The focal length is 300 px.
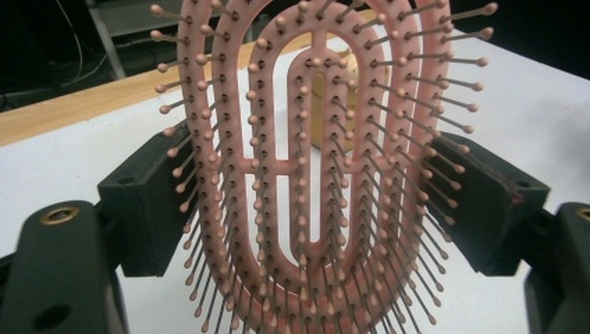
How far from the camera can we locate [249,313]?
95 millimetres

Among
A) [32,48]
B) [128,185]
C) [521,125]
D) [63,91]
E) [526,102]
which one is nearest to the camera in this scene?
[128,185]

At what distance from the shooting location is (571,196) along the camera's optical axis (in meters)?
0.29

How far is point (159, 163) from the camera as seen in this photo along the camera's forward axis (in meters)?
0.07

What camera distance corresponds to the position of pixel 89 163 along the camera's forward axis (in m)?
0.29

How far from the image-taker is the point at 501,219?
0.07 metres

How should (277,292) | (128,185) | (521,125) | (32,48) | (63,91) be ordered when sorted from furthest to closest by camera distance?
1. (63,91)
2. (32,48)
3. (521,125)
4. (277,292)
5. (128,185)

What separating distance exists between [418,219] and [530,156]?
0.33 meters

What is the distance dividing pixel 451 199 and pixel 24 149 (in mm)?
377

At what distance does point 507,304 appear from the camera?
0.717 ft

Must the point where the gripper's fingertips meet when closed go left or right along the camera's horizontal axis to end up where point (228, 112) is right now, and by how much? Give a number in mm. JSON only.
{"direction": "left", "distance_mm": 23}

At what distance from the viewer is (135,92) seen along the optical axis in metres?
0.40

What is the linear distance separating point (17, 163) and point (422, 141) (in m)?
0.36

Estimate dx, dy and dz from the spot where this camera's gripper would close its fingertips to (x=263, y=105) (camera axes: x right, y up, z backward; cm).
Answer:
(-1.4, 1.3, 2.4)

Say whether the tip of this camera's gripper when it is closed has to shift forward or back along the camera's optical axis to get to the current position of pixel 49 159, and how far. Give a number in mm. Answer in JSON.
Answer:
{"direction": "forward", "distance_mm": 181}

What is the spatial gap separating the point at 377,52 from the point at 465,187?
0.141 feet

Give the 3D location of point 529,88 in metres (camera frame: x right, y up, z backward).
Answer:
(0.340, 0.115, -0.435)

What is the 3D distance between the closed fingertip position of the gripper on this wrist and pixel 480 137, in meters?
0.32

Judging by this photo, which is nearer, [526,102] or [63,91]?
[526,102]

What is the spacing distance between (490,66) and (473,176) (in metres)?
0.50

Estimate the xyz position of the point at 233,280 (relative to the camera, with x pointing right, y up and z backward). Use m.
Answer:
(-0.020, -0.035, -0.095)

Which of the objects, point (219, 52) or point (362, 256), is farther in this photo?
point (362, 256)

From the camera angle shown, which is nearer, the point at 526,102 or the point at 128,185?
the point at 128,185

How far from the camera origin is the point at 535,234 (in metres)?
0.07

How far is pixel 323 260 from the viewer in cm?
9.6

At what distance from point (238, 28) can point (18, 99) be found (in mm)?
1864

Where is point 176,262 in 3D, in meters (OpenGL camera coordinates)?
(-0.090, -0.071, -0.226)
